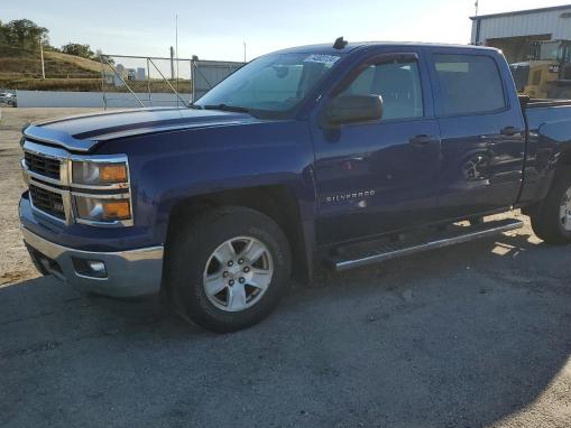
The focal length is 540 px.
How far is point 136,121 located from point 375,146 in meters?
1.72

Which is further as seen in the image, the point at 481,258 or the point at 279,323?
the point at 481,258

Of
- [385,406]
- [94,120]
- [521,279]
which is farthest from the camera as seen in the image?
[521,279]

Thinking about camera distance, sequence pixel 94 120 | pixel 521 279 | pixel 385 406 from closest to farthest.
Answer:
pixel 385 406
pixel 94 120
pixel 521 279

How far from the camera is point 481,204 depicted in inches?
193

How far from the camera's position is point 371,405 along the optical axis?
294 centimetres

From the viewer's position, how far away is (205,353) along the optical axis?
3519mm

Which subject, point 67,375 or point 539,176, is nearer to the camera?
point 67,375

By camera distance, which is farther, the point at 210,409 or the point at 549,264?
the point at 549,264

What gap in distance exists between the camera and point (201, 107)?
15.0ft

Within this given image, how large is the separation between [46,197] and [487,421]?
302 cm

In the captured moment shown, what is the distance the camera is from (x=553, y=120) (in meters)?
5.23

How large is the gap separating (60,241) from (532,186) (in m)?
4.28

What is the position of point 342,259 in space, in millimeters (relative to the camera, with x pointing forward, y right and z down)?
(4109, 439, 348)

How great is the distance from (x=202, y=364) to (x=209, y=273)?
591 mm

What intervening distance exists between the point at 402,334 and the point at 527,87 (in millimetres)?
19913

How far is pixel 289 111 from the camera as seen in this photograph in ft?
12.7

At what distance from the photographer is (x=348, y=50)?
4.21 metres

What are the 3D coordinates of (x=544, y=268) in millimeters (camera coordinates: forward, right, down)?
(5096, 2512, 528)

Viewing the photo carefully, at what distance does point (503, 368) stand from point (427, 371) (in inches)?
19.0

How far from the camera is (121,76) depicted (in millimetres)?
20123

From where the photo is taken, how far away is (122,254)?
3.23 m

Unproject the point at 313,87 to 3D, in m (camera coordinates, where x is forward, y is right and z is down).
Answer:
(3.96, 0.21, -0.93)
